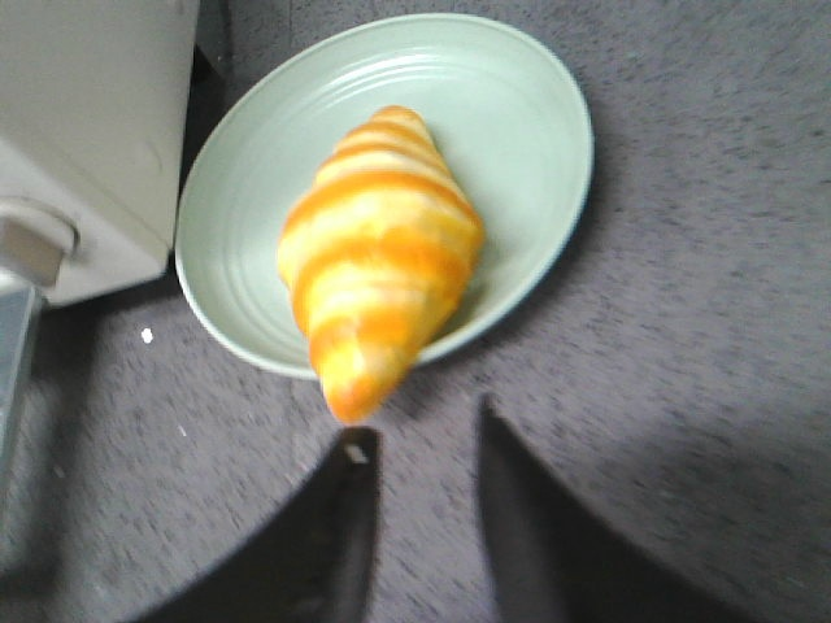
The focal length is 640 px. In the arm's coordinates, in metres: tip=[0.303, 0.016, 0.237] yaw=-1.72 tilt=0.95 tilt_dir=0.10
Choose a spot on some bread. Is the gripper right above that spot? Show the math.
Bread: at (379, 245)
Where the gripper would land: (554, 570)
Offset right in the picture ≈ -0.036 m
Offset up in the picture ≈ 0.099 m
Picture right, in the arm's axes = (cos(yaw), sin(yaw)) = (cos(-1.72), sin(-1.72)) = (-0.149, -0.989)
Picture up, in the arm's axes = (-sin(yaw), cos(yaw)) = (0.989, -0.149)
Move = offset right · picture right + offset up · picture up = -0.036 · (-0.149, -0.989) + 0.099 · (0.989, -0.149) = (0.103, 0.021) m
New position = tip + move = (0.303, 0.016) + (0.103, 0.021) = (0.406, 0.037) m
Length of the move = √(0.103² + 0.021²) = 0.105 m
Lined up (within 0.02 m)? 0.105 ≥ 0.02, so no
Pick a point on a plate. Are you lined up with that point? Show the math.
Plate: at (500, 104)
Where the gripper would land: (554, 570)
Offset right in the picture ≈ 0.005 m (measured parallel to the ground, though from here the point appears left of the landing spot)
Offset up in the picture ≈ 0.205 m
Picture right, in the arm's axes = (cos(yaw), sin(yaw)) = (cos(-1.72), sin(-1.72)) = (-0.149, -0.989)
Picture up, in the arm's axes = (-sin(yaw), cos(yaw)) = (0.989, -0.149)
Move = offset right · picture right + offset up · picture up = 0.005 · (-0.149, -0.989) + 0.205 · (0.989, -0.149) = (0.202, -0.035) m
New position = tip + move = (0.303, 0.016) + (0.202, -0.035) = (0.505, -0.019) m
Length of the move = √(0.202² + (-0.035)²) = 0.205 m
Lined up (within 0.02 m)? 0.205 ≥ 0.02, so no
